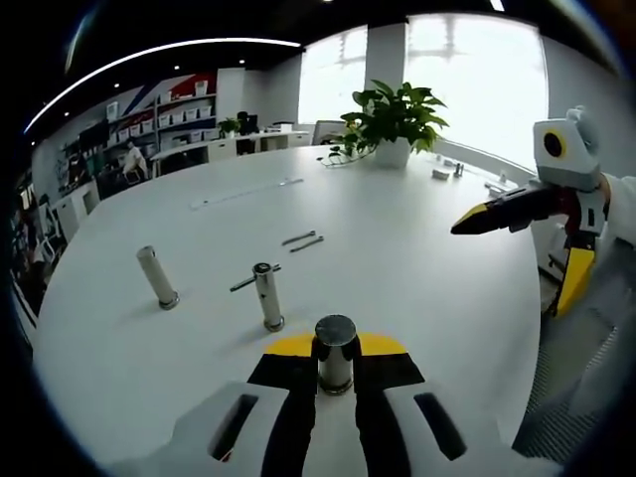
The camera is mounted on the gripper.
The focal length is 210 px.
Which one is closer up, the bare metal pin at pixel (335, 352) or the potted plant at pixel (393, 123)?
Answer: bare metal pin
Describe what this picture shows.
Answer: A gripper with black and yellow fingers holds a metal cylinder over a white table with other metal pins, while a second gripper and a leafy potted plant are visible in an office-like room.
Would you say the point at (380, 134) lies more than 1000 millimetres from where the camera is?
Answer: no
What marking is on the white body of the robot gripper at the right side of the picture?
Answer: It has a round black mark with a yellow ring.
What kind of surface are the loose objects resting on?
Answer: They are resting on a large, smooth white tabletop.
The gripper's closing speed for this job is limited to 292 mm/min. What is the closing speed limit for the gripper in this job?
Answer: 292 mm/min
